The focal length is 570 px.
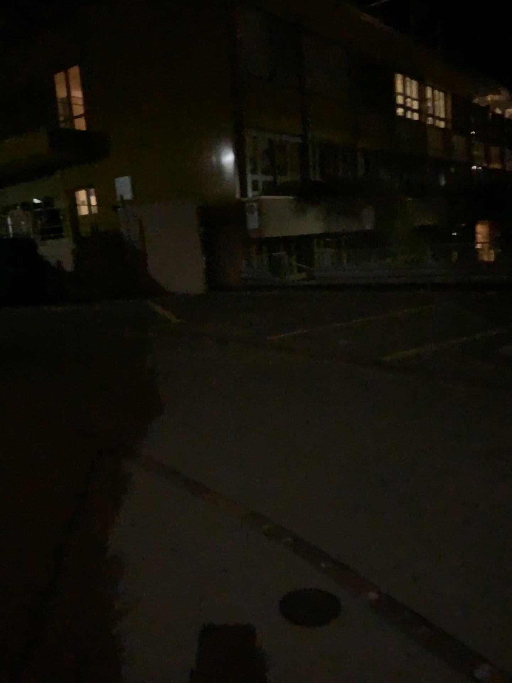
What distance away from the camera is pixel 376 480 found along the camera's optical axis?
3670 mm

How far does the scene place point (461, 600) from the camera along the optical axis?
2.44m

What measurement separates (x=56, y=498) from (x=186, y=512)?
2.99 ft

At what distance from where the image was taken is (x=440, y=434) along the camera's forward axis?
4.42 m

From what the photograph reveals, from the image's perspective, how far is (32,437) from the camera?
15.8ft

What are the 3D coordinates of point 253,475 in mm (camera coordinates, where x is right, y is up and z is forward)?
(-10, -960, 3879)

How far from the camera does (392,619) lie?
233 cm

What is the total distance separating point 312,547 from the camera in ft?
9.57

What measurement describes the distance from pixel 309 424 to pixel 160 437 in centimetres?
126

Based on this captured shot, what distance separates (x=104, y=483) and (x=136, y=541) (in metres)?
0.92

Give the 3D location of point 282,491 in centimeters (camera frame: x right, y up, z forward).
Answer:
(18, -99, 360)

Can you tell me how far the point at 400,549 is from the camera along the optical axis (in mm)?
2836

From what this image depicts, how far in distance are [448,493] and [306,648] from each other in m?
1.58

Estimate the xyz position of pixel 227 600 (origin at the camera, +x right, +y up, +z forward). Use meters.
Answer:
(-0.12, -1.17, 2.50)

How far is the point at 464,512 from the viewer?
319 centimetres

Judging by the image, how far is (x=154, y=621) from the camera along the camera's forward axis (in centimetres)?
238
